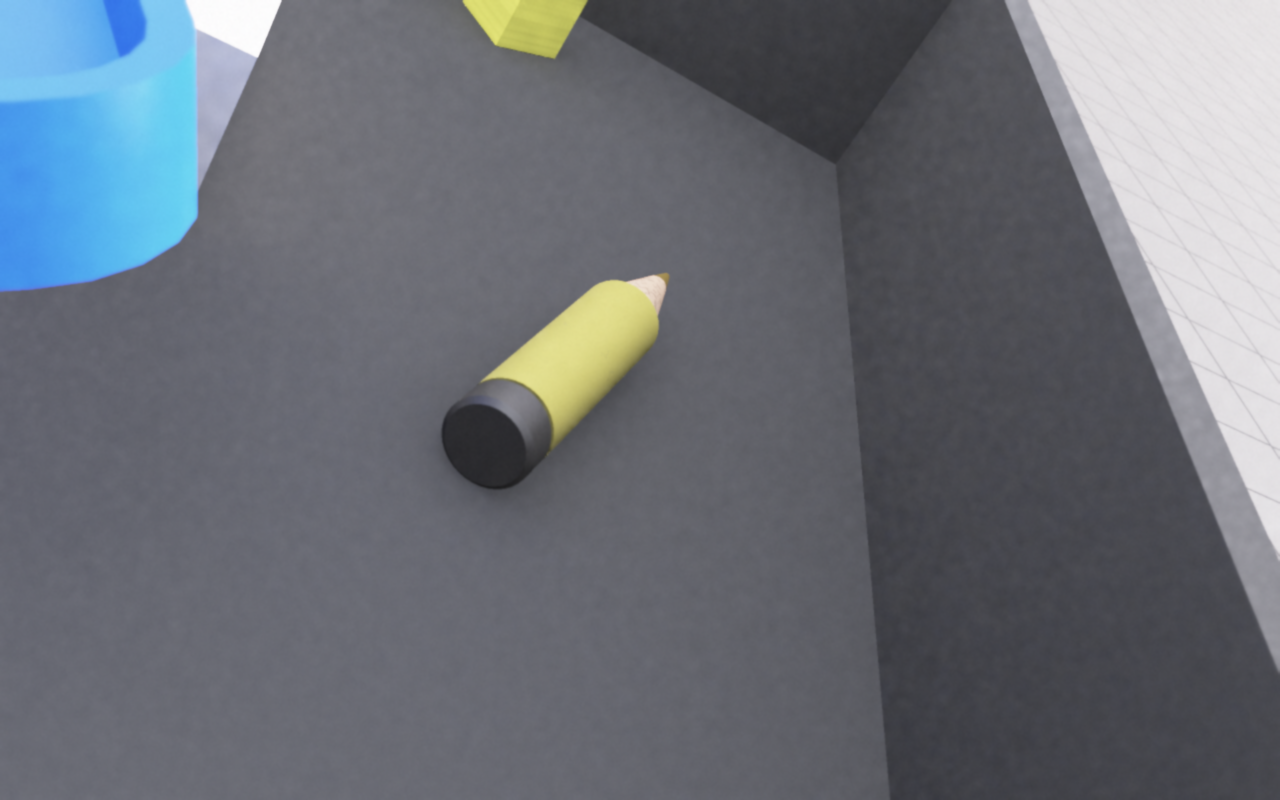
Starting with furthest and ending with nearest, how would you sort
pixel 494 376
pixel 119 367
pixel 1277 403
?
pixel 1277 403 > pixel 494 376 > pixel 119 367

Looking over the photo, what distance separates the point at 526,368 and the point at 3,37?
9.7cm

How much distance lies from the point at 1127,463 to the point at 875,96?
0.230 meters

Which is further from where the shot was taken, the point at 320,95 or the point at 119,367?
the point at 320,95

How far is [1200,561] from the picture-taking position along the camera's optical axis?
193 mm

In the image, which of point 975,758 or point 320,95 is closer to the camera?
point 975,758

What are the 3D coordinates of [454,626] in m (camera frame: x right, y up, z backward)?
(-0.026, -0.032, -0.215)

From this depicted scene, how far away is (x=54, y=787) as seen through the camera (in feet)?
0.537

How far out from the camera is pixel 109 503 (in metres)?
0.198

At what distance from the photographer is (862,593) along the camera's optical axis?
276mm

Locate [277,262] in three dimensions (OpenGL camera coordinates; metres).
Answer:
(-0.062, 0.024, -0.259)

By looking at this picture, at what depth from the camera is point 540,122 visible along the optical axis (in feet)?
1.170

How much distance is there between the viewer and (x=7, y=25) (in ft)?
0.578

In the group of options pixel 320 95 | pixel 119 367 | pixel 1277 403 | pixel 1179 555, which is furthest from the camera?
pixel 1277 403

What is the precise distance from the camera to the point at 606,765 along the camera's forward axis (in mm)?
210

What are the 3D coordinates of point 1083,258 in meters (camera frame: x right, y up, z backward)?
(0.078, 0.025, -0.265)

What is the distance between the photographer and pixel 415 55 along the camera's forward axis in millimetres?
349

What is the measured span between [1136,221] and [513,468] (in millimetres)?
409

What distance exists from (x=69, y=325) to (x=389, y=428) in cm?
5.0

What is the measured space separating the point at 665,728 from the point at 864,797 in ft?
0.117

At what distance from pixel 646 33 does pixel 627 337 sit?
17.8cm

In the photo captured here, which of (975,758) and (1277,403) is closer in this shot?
(975,758)

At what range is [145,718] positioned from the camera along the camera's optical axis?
17.6 centimetres
